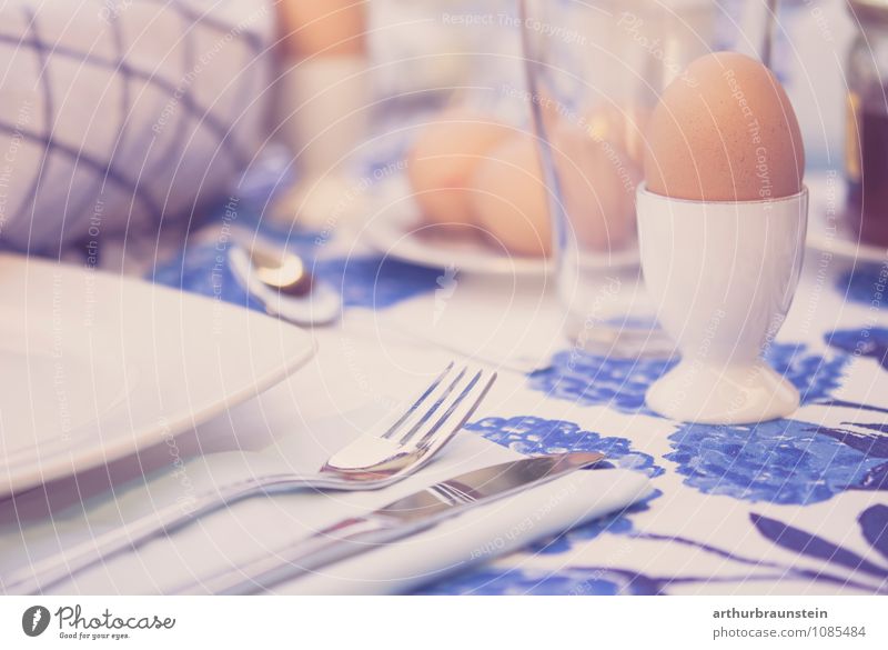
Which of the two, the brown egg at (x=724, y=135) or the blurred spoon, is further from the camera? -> blurred spoon
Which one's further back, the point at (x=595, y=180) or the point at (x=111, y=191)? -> point at (x=111, y=191)
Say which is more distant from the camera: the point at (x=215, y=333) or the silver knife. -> point at (x=215, y=333)
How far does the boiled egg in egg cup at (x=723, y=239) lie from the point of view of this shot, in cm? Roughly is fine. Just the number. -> 46
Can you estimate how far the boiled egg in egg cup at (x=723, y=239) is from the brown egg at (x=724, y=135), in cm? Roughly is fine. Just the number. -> 3
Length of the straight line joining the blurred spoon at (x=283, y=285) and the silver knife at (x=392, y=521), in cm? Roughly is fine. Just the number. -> 19
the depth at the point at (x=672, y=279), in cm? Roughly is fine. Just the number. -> 48
